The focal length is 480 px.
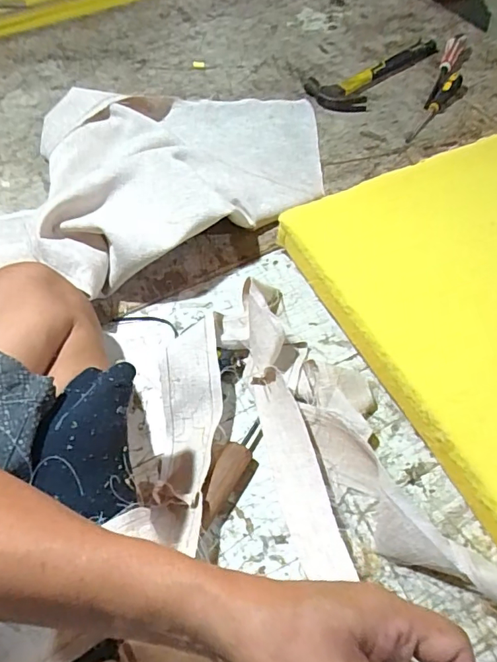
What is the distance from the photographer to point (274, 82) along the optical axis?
889 mm

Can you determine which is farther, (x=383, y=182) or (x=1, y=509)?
(x=383, y=182)

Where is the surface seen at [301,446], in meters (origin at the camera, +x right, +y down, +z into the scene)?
(0.056, 0.121, 0.498)

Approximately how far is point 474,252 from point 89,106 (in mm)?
635

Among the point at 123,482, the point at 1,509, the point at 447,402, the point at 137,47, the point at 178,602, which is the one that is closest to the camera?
the point at 178,602

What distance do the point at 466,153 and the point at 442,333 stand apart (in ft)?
1.042

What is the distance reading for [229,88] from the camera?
88.5cm

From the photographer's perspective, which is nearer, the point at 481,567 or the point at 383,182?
the point at 481,567

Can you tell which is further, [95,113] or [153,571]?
[95,113]

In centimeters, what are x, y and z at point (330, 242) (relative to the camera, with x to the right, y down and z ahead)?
(10.2, -10.9, 58.9)

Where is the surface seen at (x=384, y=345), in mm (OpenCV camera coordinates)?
(150, 16, 522)

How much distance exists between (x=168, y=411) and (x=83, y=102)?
55.5 centimetres

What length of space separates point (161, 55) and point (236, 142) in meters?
0.341

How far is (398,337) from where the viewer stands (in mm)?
525

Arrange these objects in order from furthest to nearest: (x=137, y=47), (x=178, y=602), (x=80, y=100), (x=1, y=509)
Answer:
(x=137, y=47), (x=80, y=100), (x=1, y=509), (x=178, y=602)

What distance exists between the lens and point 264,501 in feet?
1.642

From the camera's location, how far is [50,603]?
0.270 meters

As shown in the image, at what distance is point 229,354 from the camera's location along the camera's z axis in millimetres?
576

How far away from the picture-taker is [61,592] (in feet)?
0.879

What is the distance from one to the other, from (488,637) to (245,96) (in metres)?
0.860

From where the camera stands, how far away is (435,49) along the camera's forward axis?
2.834 ft

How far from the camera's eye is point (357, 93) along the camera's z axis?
2.747 feet

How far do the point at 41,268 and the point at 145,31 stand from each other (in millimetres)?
743
